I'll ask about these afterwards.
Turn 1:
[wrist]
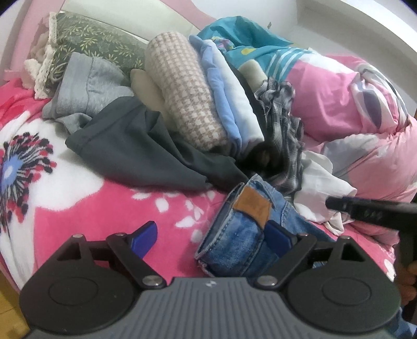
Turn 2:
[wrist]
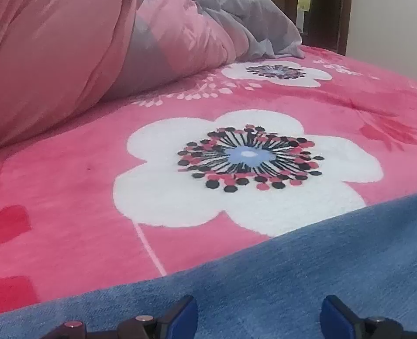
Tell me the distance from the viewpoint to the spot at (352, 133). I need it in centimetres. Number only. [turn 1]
43.9
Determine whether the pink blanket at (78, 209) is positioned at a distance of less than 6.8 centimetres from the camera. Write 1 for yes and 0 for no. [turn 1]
0
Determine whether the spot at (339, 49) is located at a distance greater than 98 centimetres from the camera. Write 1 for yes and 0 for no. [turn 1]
1
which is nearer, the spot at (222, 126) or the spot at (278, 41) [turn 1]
spot at (222, 126)
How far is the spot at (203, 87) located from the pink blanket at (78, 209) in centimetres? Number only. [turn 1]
23.9
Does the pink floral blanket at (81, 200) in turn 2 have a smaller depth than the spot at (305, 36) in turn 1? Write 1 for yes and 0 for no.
1
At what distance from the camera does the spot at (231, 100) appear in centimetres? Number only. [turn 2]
44.8
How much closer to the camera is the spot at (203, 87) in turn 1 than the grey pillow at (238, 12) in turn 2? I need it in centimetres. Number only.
41.8
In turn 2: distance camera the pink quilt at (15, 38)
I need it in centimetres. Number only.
29.9
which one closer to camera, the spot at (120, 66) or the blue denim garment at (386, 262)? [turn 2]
blue denim garment at (386, 262)
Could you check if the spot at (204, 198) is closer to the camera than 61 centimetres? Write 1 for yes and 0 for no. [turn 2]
1
